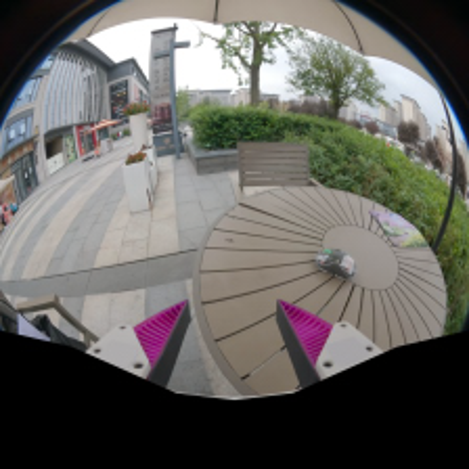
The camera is 28.4 centimeters above the tabletop.
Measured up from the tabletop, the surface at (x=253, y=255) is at 0.0 centimeters.
